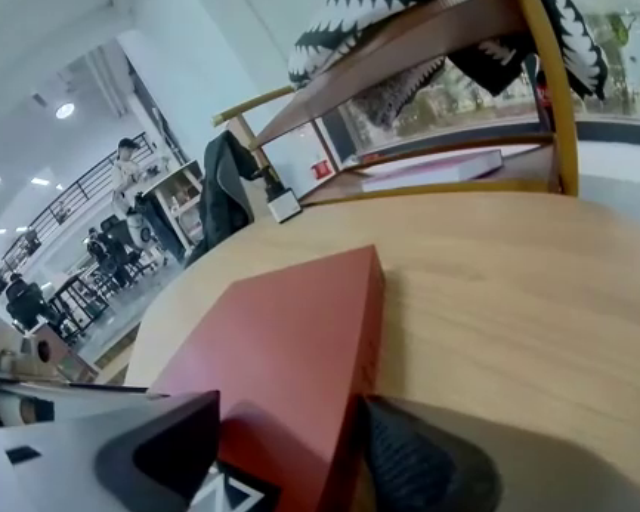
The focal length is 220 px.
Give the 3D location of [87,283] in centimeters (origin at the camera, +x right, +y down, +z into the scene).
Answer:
(-389.0, 33.9, 257.9)

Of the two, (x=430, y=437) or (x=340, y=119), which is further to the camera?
(x=340, y=119)

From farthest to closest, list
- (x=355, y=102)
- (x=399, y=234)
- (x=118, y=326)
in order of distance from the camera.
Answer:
(x=118, y=326)
(x=355, y=102)
(x=399, y=234)

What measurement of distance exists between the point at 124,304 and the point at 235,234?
250.4 cm

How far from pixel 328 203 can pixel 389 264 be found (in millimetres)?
325

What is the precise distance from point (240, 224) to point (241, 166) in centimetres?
31.3

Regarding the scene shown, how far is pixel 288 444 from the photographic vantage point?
6.6 cm

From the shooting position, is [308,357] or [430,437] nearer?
[430,437]

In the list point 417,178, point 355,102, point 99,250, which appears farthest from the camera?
point 99,250

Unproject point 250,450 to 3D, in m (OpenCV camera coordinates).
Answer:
(-0.026, 0.078, 0.067)

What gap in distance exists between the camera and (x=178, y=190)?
75.28 inches

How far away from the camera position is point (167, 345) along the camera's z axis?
0.840 feet

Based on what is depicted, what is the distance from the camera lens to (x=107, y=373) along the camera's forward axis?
3.529 ft

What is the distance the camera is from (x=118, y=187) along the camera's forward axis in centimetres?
181.6

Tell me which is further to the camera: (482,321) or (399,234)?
(399,234)

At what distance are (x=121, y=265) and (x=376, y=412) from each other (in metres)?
4.345

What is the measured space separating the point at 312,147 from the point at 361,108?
42.8cm

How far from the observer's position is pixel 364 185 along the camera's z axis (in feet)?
1.555

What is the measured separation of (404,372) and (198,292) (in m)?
0.398

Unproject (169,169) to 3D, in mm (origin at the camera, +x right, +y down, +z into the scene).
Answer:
(-1549, -959, 1988)

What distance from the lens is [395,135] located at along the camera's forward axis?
24.69 inches

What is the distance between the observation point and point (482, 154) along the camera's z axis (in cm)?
32.5

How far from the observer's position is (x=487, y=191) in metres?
0.247
